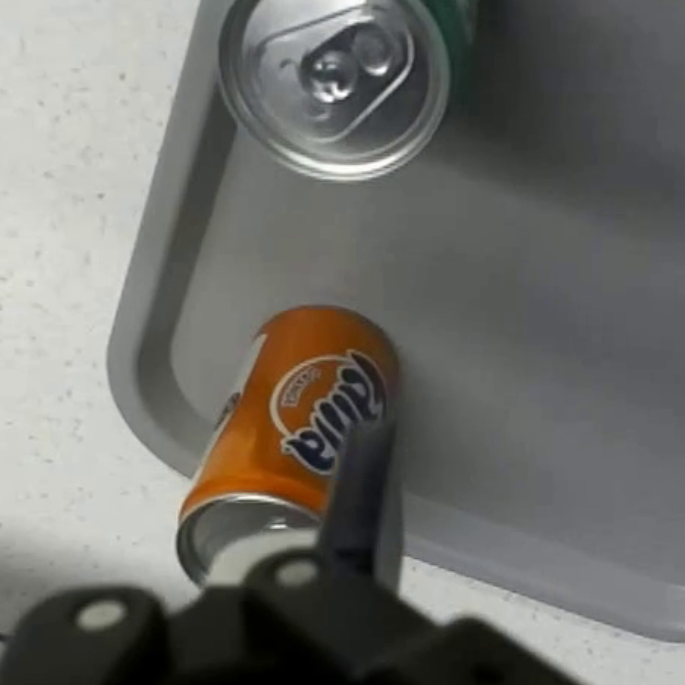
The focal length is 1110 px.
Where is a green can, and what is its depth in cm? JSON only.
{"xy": [355, 3], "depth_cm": 24.3}
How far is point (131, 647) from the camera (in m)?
0.101
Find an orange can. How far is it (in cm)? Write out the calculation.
Location: (315, 387)
Edge pixels: (197, 581), (359, 315)
Span in pixels = sqrt((359 - 197)^2 + (581 - 315)^2) = 311 px
True span: about 11.2 cm
Depth = focal length * true span / span in pixels = 1110 * 11.2 / 311 = 40.0 cm
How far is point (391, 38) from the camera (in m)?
0.247
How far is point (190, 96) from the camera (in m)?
0.357
